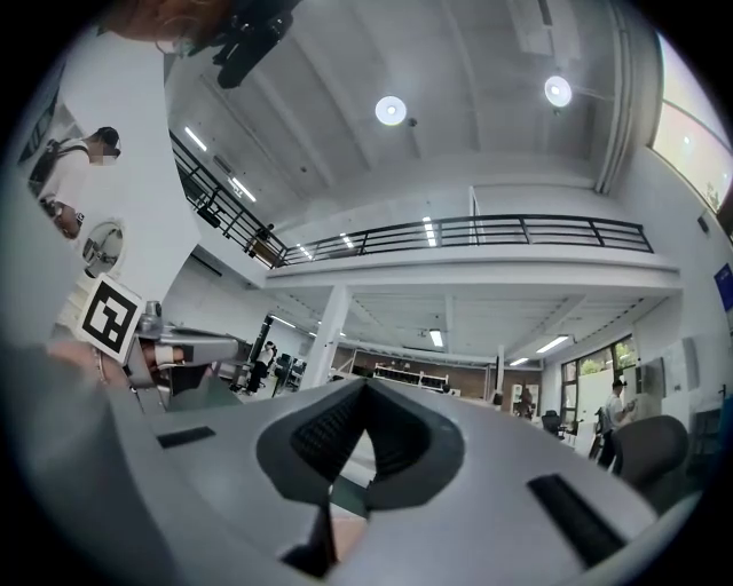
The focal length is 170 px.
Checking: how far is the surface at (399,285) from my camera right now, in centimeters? 220.0
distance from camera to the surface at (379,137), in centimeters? 357.6
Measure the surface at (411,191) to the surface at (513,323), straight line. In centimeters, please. 337.0
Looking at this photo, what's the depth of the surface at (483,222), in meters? 2.375
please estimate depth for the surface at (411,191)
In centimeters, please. 335.3
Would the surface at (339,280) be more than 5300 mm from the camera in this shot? Nope
